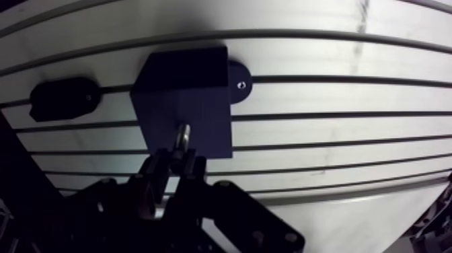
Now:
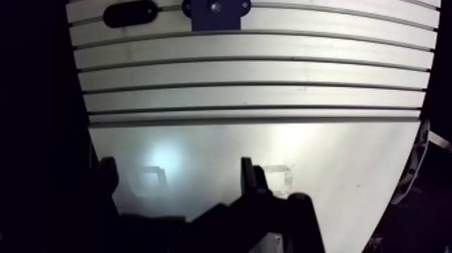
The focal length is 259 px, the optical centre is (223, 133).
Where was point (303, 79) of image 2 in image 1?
[321, 165]
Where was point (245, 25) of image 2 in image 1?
[242, 110]
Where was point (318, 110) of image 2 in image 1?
[335, 188]
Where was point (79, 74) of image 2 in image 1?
[32, 157]
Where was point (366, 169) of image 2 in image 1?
[378, 225]
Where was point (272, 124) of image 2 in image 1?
[275, 207]
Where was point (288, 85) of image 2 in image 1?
[300, 170]
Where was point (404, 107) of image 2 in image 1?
[436, 171]
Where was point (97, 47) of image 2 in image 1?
[40, 132]
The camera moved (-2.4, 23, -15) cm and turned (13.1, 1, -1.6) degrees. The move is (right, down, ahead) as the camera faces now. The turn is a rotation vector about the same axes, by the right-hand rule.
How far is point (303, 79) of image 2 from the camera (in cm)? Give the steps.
Same point in image 1: (321, 165)
Lens distortion: too large to triangulate
Estimated depth ≈ 47.7 cm
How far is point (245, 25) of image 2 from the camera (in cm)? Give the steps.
Same point in image 1: (242, 110)
Lens distortion: too large to triangulate
Estimated depth ≈ 42.8 cm
